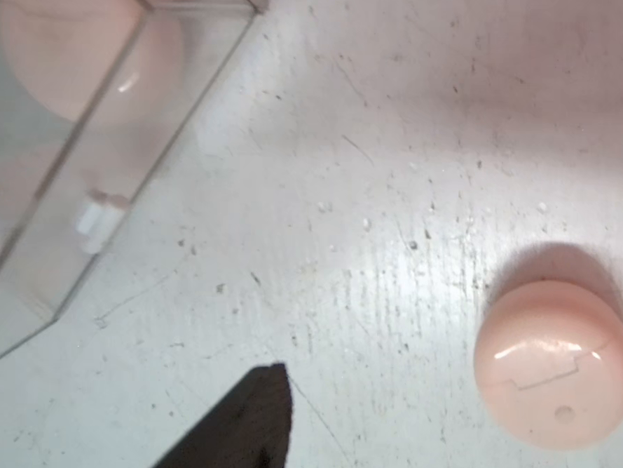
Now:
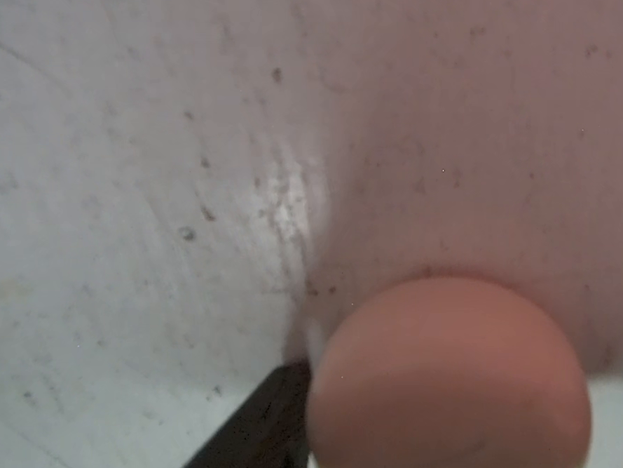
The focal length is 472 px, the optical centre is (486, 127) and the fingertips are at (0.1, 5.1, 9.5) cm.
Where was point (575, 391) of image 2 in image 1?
out of view
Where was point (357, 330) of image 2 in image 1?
[499, 308]
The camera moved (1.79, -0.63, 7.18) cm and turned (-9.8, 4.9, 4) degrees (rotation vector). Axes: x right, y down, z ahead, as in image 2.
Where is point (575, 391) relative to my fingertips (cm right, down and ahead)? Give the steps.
Match in image 1: out of view, so can't triangulate
Depth by eye ≈ 7.7 cm
Right of the camera ≈ 1.5 cm
Down from the camera ≈ 4.0 cm
From the fingertips = (right, down, depth) − fingertips = (1.5, 4.0, 7.7) − (0.1, 5.1, 9.5) = (1.4, -1.1, -1.8) cm
Between the fingers? maybe
